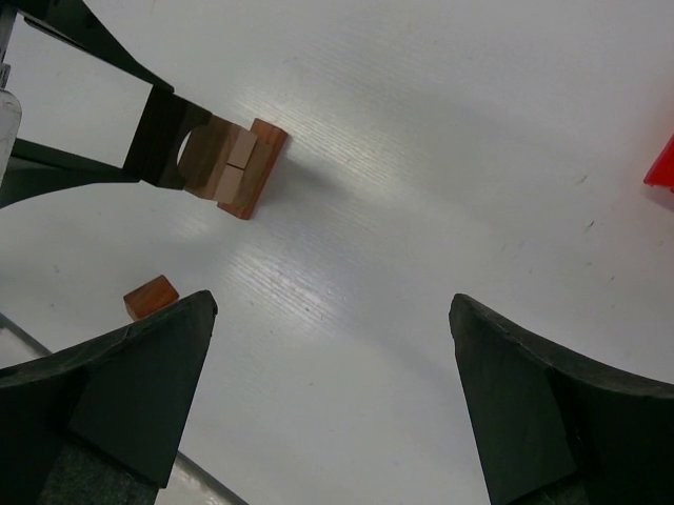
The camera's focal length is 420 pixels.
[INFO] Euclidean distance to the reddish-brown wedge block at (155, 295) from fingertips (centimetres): 31.1
